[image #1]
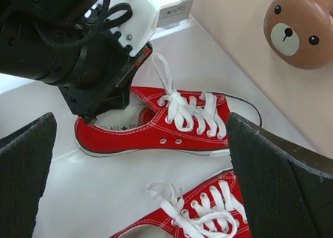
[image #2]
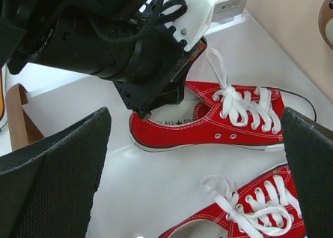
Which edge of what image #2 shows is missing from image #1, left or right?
left
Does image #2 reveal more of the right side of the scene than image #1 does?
no
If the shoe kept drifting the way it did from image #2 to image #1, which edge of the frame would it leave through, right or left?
left
